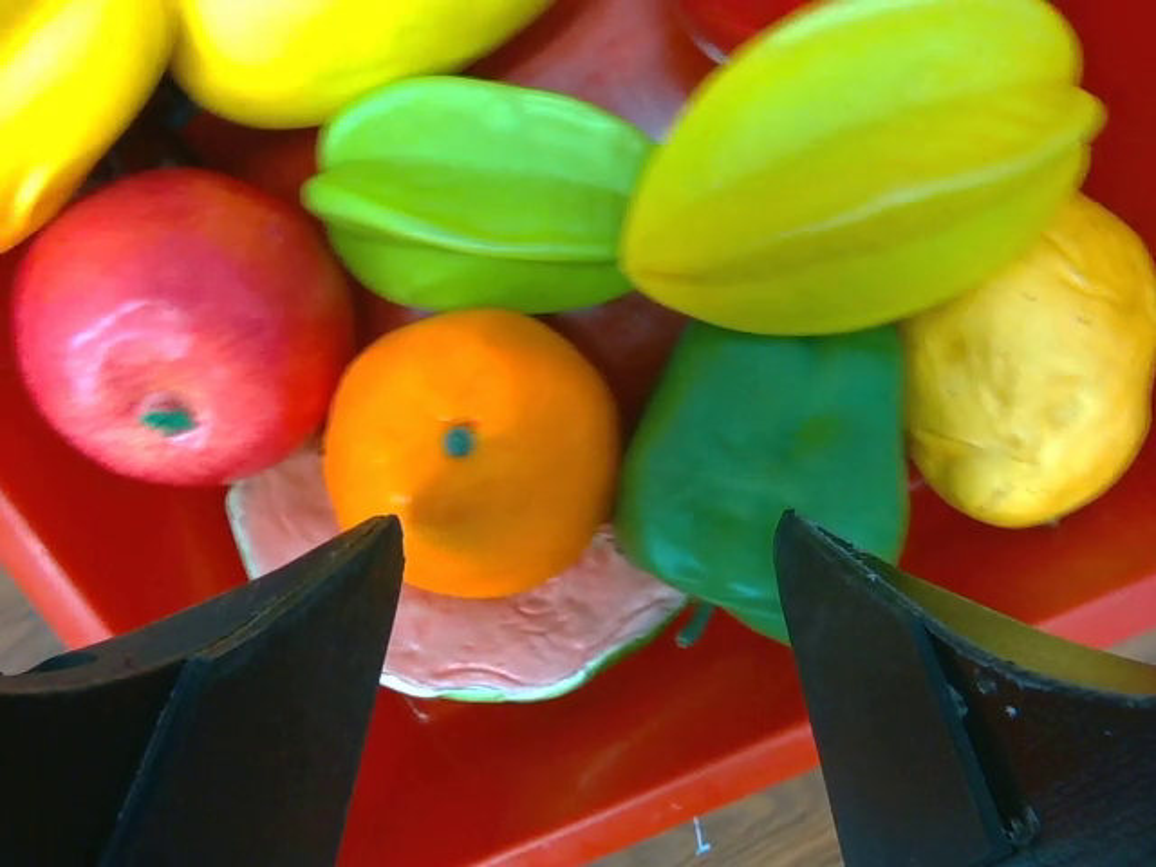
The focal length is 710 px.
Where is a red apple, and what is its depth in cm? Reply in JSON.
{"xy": [172, 326], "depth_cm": 15.1}
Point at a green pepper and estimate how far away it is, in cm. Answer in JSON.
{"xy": [768, 470], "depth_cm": 16.3}
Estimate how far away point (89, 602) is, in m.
0.170
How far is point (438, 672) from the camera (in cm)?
20.6
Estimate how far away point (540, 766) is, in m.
0.205
